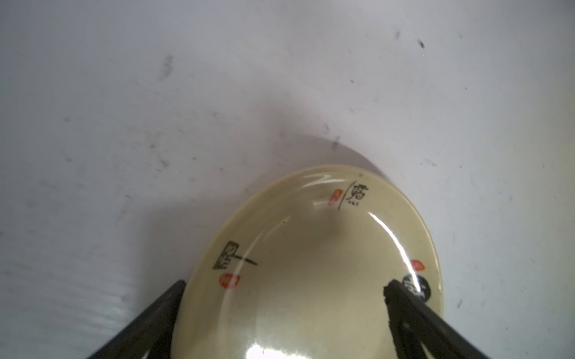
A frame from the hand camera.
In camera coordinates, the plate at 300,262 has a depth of 4 in.
